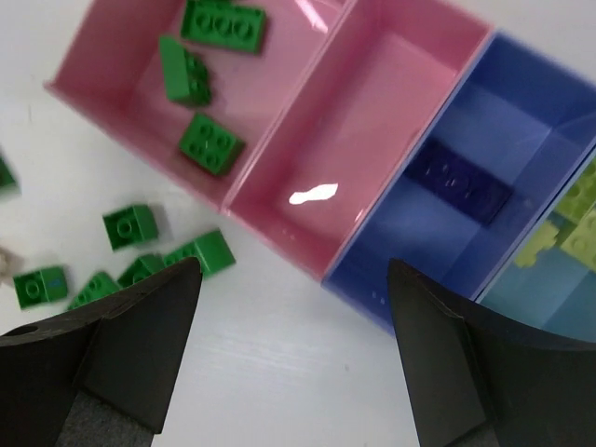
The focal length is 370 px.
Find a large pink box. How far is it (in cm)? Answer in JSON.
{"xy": [350, 79], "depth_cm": 26.9}
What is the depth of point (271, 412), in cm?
29.9
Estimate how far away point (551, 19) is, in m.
0.25
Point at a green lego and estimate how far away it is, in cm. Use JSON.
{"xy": [208, 143], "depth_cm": 27.8}
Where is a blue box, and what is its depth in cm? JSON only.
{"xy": [518, 118], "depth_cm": 25.1}
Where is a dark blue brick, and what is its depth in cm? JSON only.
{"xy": [453, 179], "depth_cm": 25.4}
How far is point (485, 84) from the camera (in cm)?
25.0
